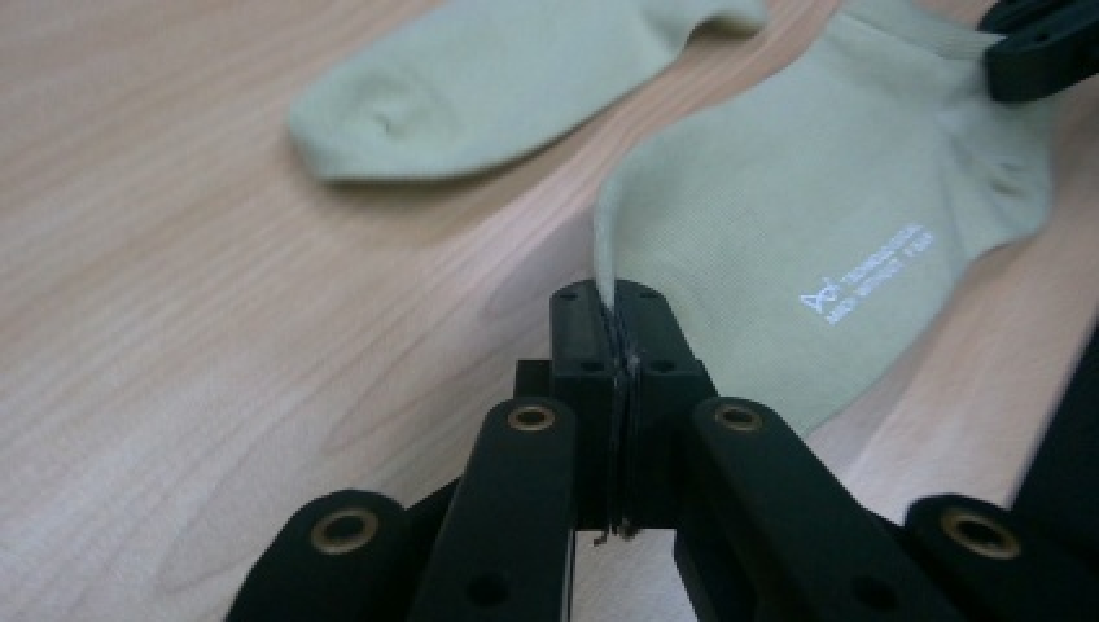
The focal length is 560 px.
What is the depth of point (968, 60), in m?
0.170
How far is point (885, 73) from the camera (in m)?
0.177
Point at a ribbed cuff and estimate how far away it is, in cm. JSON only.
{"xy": [955, 37], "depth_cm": 16.9}
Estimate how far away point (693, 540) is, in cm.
7.4
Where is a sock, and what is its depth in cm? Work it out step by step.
Position in the image: (802, 213)
Opposite edges: (734, 99), (935, 312)
Apparent span = √((935 − 734)² + (312 − 99)²) = 293 px
Actual span ≈ 8.2 cm
Distance = focal length × actual span ÷ apparent span = 560 × 8.2 ÷ 293 = 15.7 cm
